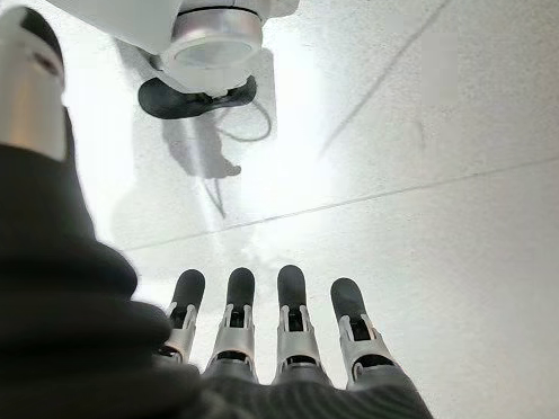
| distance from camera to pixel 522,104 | 0.634 m. |
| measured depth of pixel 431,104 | 0.614 m. |
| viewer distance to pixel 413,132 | 0.616 m. |
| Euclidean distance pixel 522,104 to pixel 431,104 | 0.162 m. |
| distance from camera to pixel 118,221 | 0.565 m. |
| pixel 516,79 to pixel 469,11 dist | 0.140 m. |
